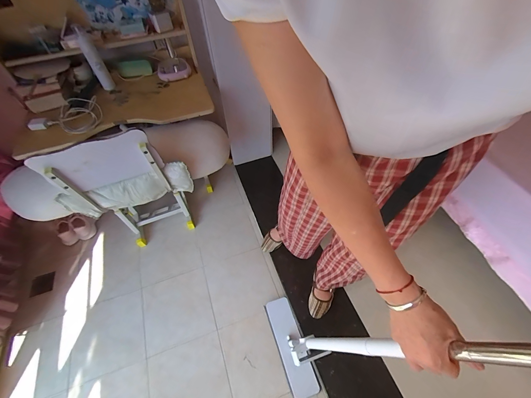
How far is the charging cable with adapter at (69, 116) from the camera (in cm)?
96.9
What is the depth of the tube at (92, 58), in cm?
103.4
